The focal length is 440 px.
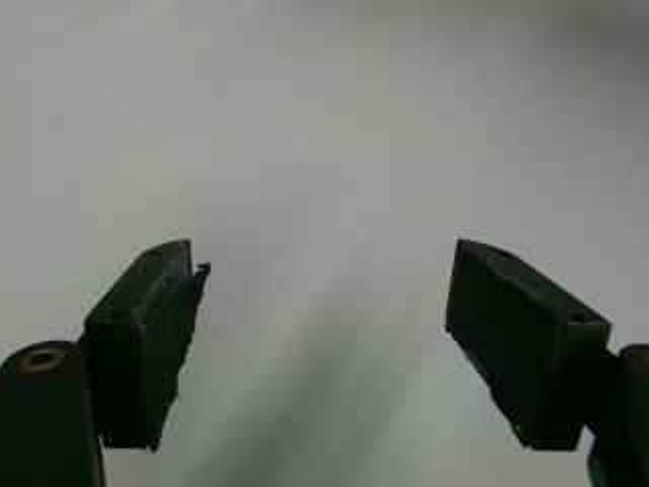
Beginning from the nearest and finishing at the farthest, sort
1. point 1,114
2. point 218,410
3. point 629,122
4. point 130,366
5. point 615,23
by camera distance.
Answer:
point 130,366, point 218,410, point 1,114, point 629,122, point 615,23

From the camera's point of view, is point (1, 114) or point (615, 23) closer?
point (1, 114)

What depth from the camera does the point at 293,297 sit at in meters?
0.182

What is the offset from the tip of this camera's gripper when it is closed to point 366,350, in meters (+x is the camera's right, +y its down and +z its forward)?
(0.017, 0.034, 0.061)

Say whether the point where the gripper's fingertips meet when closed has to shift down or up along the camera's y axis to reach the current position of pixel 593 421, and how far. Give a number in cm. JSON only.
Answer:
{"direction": "down", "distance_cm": 2.0}

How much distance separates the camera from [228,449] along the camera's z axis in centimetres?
14.9

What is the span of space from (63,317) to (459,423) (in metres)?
0.156

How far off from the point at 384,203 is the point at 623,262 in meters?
0.112

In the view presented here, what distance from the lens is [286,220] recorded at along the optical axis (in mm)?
202

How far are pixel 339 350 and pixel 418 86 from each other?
16.6cm

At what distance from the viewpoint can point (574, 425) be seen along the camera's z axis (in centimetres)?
7.6

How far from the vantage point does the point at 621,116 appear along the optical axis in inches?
10.56

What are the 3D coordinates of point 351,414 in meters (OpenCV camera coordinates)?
(0.010, 0.062, 0.161)

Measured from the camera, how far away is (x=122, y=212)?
19.3 cm

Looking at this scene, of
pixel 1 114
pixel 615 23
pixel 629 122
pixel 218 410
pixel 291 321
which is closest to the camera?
pixel 218 410

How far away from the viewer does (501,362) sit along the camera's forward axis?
0.086m

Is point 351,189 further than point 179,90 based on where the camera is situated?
No

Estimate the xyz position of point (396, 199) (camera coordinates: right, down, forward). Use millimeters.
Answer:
(34, -21, 216)

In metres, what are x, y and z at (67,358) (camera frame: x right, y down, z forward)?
(-0.040, 0.018, 0.065)

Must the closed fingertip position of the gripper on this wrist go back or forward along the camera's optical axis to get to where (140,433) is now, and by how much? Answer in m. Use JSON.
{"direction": "back", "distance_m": 0.045}

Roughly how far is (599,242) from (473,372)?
0.096 metres

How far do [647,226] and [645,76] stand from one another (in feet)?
0.403

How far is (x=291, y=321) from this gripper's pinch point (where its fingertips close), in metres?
0.068

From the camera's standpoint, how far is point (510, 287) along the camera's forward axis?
85 mm

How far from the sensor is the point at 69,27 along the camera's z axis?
0.837 ft

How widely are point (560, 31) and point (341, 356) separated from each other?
0.896 feet

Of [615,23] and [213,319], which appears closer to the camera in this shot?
[213,319]
